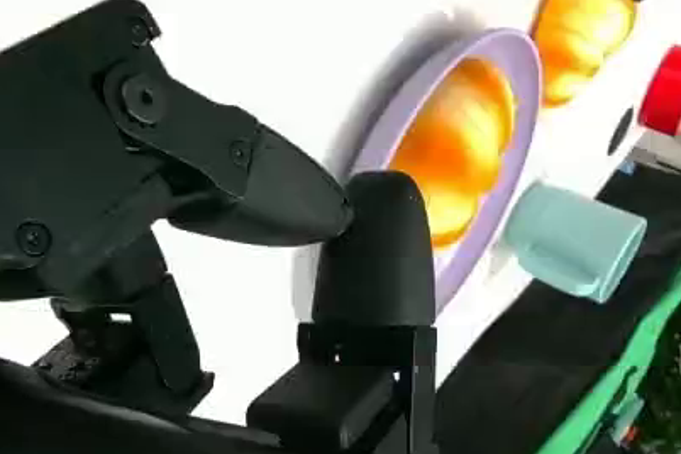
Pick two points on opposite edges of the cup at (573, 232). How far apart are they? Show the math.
Real span ≈ 7.9 cm
Endpoints: (554, 285), (587, 197)
Span in the image = √((587 - 554)² + (285 - 197)²) = 94 px
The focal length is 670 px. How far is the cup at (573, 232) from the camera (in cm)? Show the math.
Depth = focal length · real span / span in the image = 670 · 7.9 / 94 = 56.3 cm
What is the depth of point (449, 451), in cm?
95.1
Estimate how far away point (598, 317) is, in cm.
103.3
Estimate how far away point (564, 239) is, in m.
0.53
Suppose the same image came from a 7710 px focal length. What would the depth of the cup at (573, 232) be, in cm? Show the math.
Depth = focal length · real span / span in the image = 7710 · 7.9 / 94 = 648.0 cm
